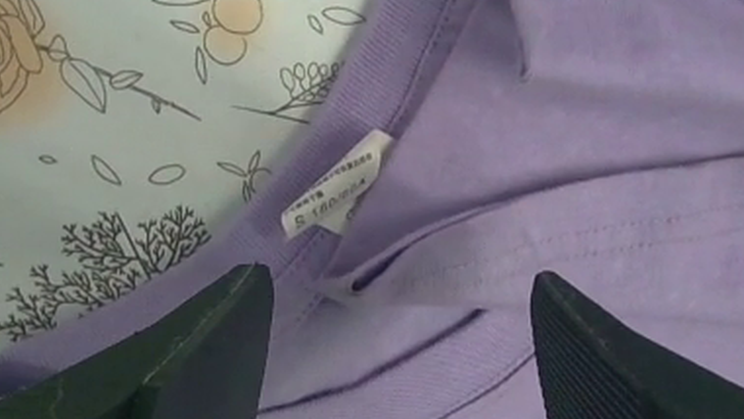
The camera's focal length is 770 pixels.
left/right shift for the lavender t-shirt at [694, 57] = 62mm to the right
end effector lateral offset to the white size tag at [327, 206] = 14mm to the left
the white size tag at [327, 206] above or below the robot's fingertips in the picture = above
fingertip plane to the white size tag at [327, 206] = 19mm
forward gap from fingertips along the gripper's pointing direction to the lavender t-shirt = 42mm
